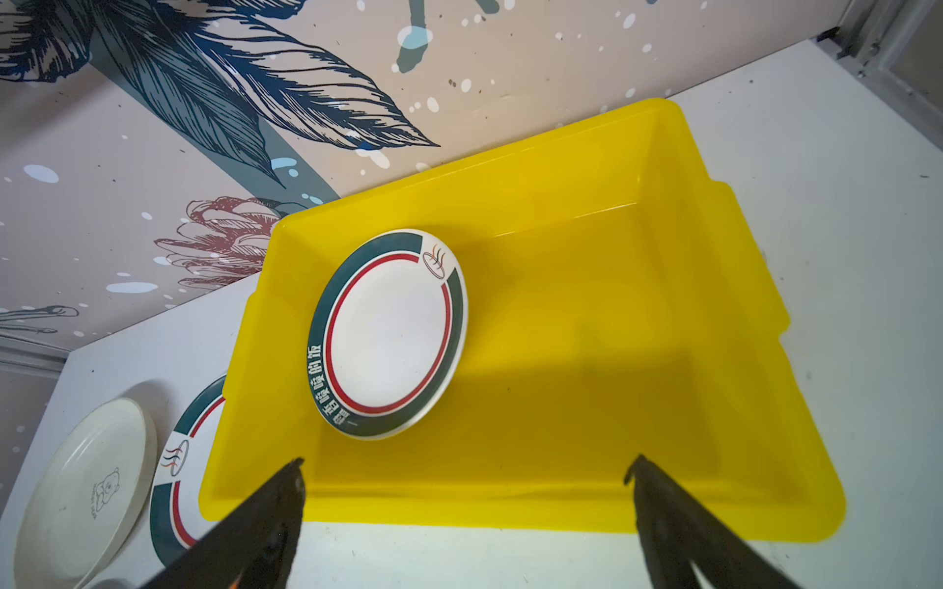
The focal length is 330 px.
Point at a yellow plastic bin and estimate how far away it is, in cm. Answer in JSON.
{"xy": [624, 354], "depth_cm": 26.1}
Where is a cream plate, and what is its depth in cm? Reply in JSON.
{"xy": [391, 313], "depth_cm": 31.3}
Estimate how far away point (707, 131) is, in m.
0.317
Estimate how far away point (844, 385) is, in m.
0.213
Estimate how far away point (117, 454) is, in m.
0.421
